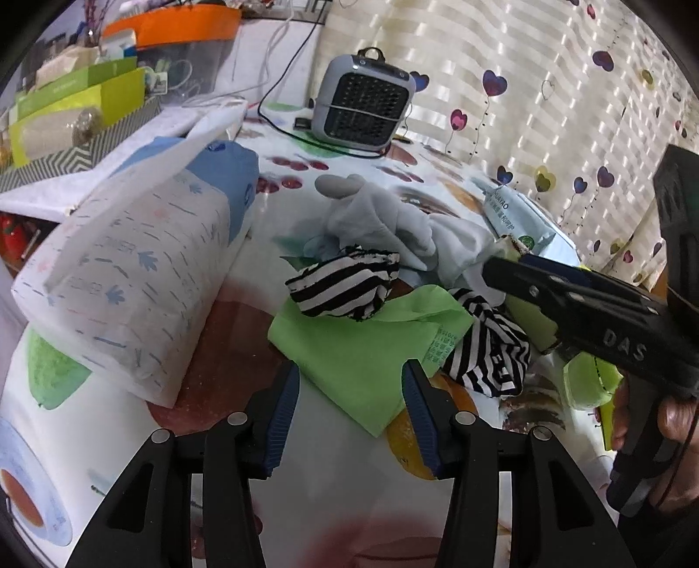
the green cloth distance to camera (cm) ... 14
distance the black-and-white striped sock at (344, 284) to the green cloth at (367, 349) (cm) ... 4
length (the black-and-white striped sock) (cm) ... 5
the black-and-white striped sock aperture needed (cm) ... 3
